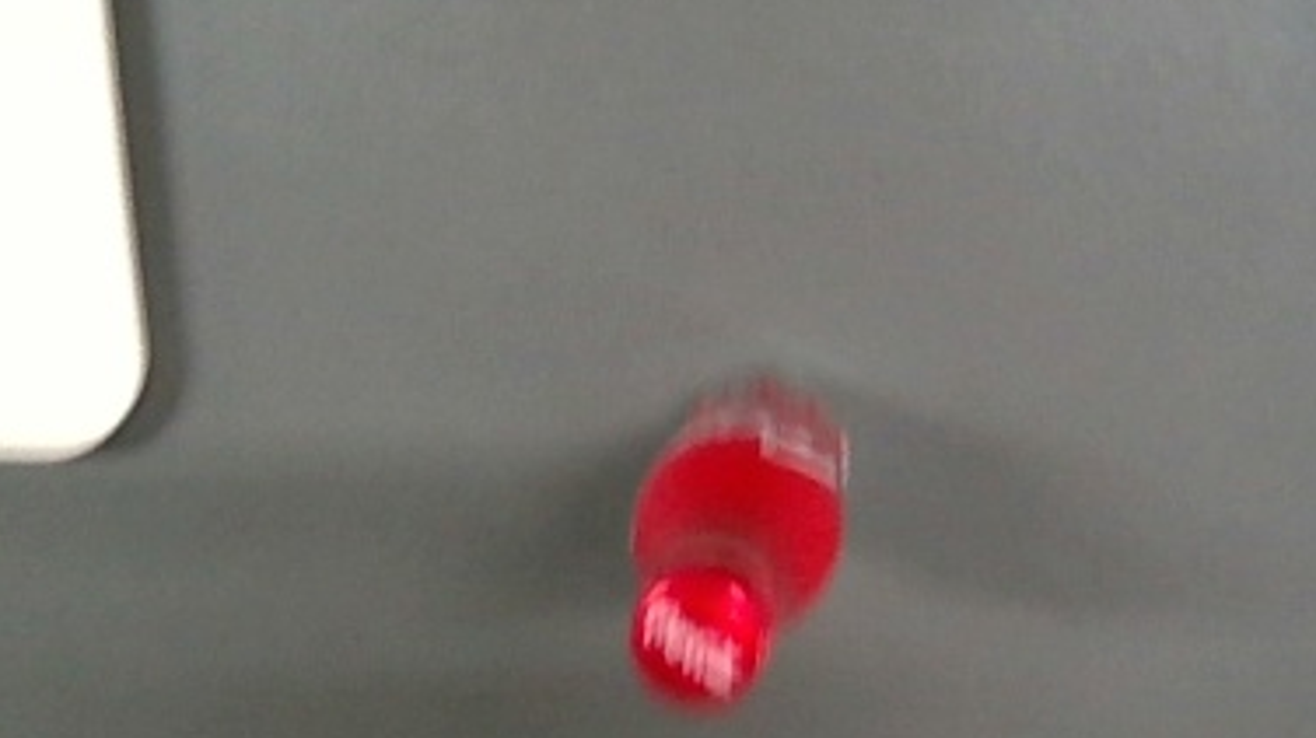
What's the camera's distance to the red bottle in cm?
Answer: 27.5
